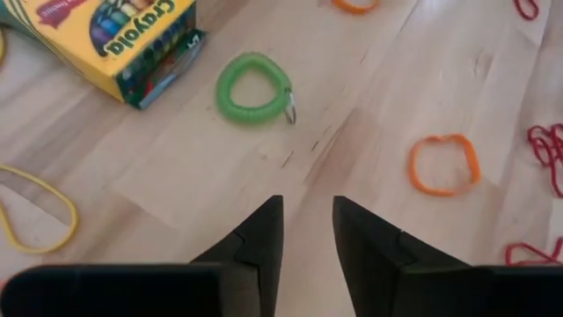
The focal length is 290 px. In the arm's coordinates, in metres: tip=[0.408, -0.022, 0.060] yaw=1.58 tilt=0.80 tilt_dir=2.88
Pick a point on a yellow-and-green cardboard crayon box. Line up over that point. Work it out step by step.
Yellow-and-green cardboard crayon box: pixel (127, 40)
Where the gripper would land: (273, 236)
Offset right in the picture ≈ -0.089 m
Offset up in the picture ≈ 0.095 m
Picture right, in the arm's axes = (cos(yaw), sin(yaw)) = (cos(1.58), sin(1.58)) = (-0.009, 1.000)
Picture up, in the arm's axes = (-sin(yaw), cos(yaw)) = (-1.000, -0.009)
Move = offset right × picture right + offset up × picture up = -0.089 × (-0.009, 1.000) + 0.095 × (-1.000, -0.009) = (-0.094, -0.090) m
Target = tip + move = (0.408, -0.022) + (-0.094, -0.090) = (0.314, -0.112) m
Distance to move = √((-0.094)² + (-0.090)²) = 0.130 m
Lined up already (within 0.02 m)? 0.130 ≥ 0.02, so no
